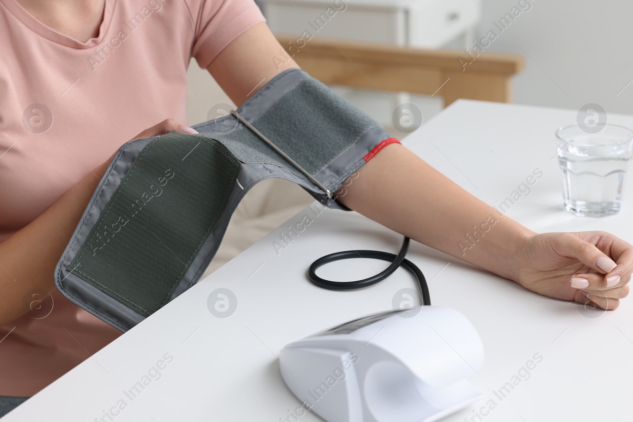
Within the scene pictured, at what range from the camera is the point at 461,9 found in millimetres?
2206

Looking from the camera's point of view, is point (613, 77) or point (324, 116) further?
point (613, 77)

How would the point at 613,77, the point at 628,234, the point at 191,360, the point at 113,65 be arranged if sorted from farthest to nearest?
the point at 613,77 → the point at 113,65 → the point at 628,234 → the point at 191,360

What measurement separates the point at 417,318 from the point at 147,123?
53cm

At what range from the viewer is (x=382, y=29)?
1.91 meters

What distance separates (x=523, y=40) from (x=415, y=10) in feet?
2.15

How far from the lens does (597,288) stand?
57 centimetres

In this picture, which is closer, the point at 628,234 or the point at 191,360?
the point at 191,360

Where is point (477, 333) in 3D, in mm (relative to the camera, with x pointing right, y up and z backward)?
(119, -91, -487)

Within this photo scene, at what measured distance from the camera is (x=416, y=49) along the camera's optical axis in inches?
57.5

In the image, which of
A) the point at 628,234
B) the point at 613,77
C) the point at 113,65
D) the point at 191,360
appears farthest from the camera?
the point at 613,77

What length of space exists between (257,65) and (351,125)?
20 centimetres

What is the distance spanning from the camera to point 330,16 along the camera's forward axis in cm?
193

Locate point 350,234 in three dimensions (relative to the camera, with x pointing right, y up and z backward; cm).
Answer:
(4, -3, -72)

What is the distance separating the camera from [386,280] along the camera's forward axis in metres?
0.63

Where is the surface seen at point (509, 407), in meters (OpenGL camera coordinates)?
(0.14, -0.14, -0.47)

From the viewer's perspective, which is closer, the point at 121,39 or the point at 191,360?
the point at 191,360

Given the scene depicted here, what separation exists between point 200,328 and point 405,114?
1925 millimetres

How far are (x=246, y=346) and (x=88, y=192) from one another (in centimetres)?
24

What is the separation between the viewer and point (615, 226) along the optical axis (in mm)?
706

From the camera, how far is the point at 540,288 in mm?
602

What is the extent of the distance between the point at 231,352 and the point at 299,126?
0.97 ft

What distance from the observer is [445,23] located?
6.92 ft
